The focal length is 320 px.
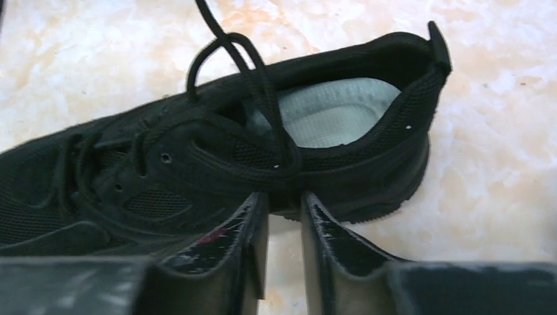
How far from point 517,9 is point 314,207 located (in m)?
0.29

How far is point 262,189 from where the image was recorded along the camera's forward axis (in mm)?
142

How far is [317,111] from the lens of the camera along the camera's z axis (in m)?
0.17

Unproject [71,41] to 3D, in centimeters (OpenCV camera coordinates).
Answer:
(-17.9, -10.0, 28.0)

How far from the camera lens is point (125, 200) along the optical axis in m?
0.15

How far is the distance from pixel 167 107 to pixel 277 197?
0.210ft

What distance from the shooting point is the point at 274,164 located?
13.7 centimetres

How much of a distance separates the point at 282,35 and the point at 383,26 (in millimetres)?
87

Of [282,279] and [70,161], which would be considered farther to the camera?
[282,279]

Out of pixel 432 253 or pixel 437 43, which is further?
pixel 432 253

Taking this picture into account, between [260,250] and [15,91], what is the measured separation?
268 millimetres

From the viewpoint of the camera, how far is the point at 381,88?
0.533ft

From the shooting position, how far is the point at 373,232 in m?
0.21

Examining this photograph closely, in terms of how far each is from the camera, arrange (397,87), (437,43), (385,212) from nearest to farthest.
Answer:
(437,43)
(397,87)
(385,212)

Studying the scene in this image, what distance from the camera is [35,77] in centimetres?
27.0

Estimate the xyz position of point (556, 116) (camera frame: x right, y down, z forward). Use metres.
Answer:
(0.214, -0.032, 0.233)

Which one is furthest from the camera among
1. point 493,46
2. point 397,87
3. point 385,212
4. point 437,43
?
point 493,46

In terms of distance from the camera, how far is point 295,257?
8.27 inches

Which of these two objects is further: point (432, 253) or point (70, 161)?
point (432, 253)

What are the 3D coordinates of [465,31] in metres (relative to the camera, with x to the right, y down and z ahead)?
(0.159, -0.108, 0.263)

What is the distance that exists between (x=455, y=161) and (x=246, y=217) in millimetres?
182

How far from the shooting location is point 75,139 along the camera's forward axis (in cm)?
16.4

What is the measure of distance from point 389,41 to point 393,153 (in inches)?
1.91
